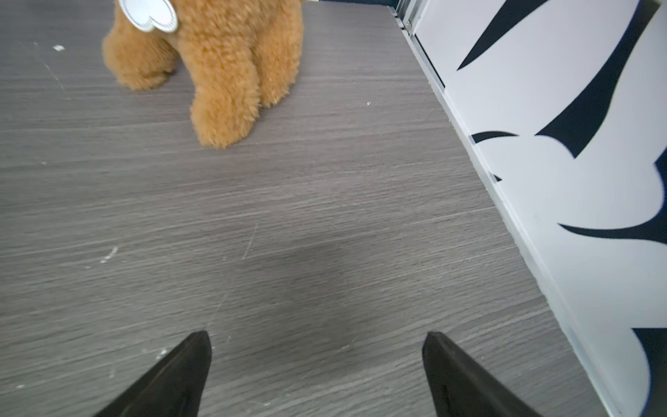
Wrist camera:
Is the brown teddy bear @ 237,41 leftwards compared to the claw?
yes

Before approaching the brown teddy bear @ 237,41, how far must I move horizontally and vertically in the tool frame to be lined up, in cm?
In the gripper's own frame, pointing the fingers straight at the brown teddy bear @ 237,41 calls for a shift of 6.6 cm to the left and 11.5 cm up.

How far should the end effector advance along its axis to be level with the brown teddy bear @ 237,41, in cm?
Measured along the approach axis, the fingertips are short of the brown teddy bear @ 237,41 by 14.4 cm.

